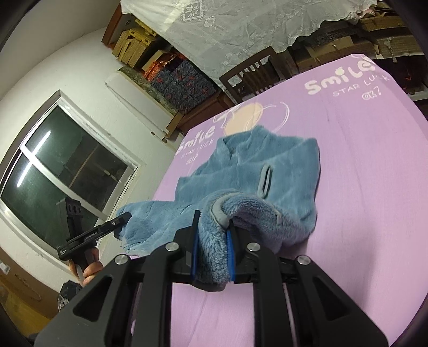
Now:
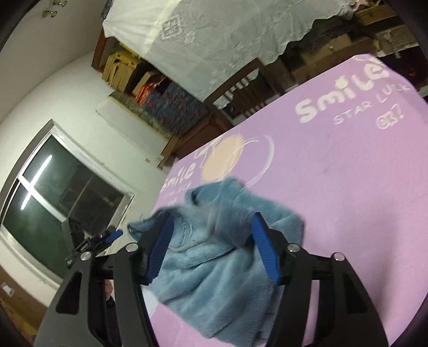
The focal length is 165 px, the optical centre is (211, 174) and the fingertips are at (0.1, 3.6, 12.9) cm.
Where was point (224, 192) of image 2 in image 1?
[255, 134]
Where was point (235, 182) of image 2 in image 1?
[264, 127]
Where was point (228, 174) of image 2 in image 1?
[255, 126]
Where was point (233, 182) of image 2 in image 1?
[262, 127]
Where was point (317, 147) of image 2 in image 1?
[321, 108]
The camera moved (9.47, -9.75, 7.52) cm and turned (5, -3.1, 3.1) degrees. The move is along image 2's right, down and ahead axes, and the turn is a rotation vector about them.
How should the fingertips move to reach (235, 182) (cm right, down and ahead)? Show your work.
Same point in image 1: (264, 127)
Lens distortion: too large to triangulate
Estimated depth: about 28.8 cm
Right of the camera = (x - centre x) * depth / focal length = (235 - 211) * 28.8 / 165 = 4.2 cm
Down from the camera = (y - centre y) * depth / focal length = (182 - 174) * 28.8 / 165 = 1.4 cm
From the fingertips = (right, down, depth) - fingertips = (4.2, 1.4, 28.8) - (0.1, 3.6, 12.9) = (4.1, -2.2, 15.9) cm
Between the fingers? no
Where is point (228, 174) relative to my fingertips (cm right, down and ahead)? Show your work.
Same point in image 1: (255, 126)
Lens distortion: small
Without the rotation = (255, 126) rotated by (-5, 3.1, -3.1) degrees = (261, 138)
Parallax in y = 138 - 174 = -36 px
Pixels from centre = 138 - 174 = -36 px
Depth = (focal length * move down - pixels from centre * move ahead) / parallax = (165 * (-9.75) - (-36) * 7.52) / (-36) = (-1608.75 - (-270.72)) / (-36) = -1338.03 / (-36) = 37.2 cm
Right of the camera = (x - centre x) * depth / focal length = (228 - 211) * 37.2 / 165 = 3.8 cm
Down from the camera = (y - centre y) * depth / focal length = (174 - 174) * 37.2 / 165 = 0.0 cm
From the fingertips = (right, down, depth) - fingertips = (3.8, 0.0, 37.2) - (0.1, 3.6, 12.9) = (3.7, -3.6, 24.3) cm
Between the fingers? no
